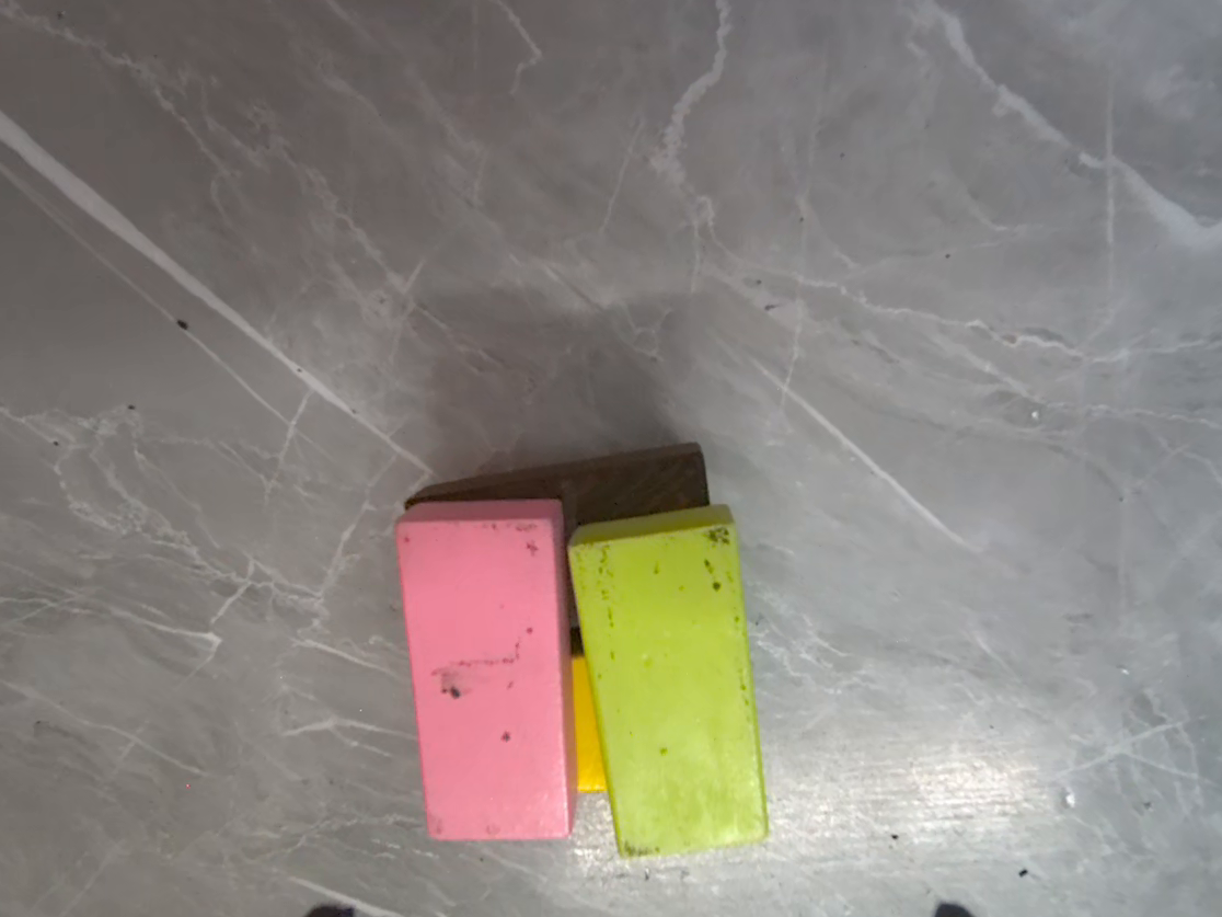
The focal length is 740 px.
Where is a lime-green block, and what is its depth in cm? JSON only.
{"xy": [655, 571], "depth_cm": 13.3}
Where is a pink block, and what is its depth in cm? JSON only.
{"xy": [480, 557], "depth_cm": 13.3}
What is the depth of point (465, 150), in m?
0.157
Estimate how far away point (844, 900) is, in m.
0.198
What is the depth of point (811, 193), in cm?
15.7
